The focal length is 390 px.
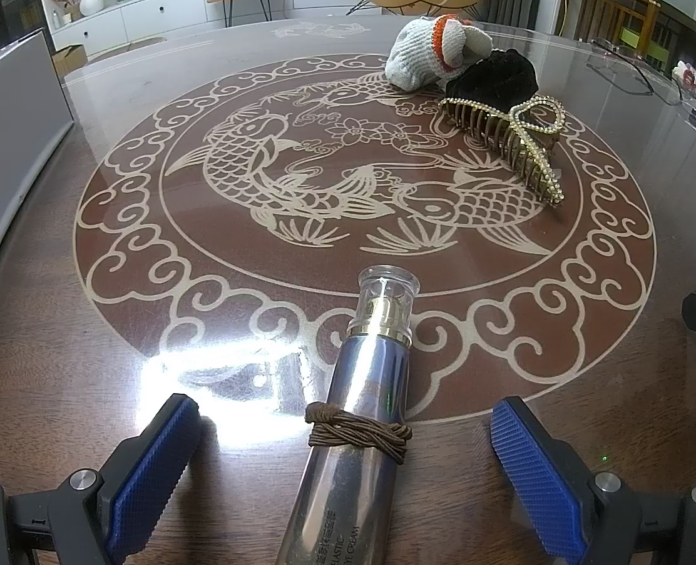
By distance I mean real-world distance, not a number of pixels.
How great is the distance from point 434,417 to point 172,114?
267 millimetres

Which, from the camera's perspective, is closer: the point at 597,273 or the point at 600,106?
the point at 597,273

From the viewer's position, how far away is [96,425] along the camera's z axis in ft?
0.362

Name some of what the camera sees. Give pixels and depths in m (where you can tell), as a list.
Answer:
- cream tube (346,460): 0.091 m
- brown hair tie (357,432)
- black scrunchie (491,77): 0.207 m
- table (39,299): 0.145 m

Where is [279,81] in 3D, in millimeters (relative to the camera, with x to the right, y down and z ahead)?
(-54, -161, 277)

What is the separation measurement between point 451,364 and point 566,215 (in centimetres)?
11.4

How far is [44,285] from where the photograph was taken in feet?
0.491

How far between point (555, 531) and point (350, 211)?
149 mm

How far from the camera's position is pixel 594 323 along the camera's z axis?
5.43 inches

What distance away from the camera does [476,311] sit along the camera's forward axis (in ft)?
0.465

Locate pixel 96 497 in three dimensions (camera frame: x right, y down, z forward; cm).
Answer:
(-5.1, 4.4, 5.8)

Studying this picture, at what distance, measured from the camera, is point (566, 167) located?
0.208m

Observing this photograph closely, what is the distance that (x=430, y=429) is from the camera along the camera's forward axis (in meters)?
0.114

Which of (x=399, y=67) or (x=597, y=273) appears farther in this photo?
(x=399, y=67)

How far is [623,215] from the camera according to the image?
7.21 inches

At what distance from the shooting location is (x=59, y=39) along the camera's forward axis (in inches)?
66.63
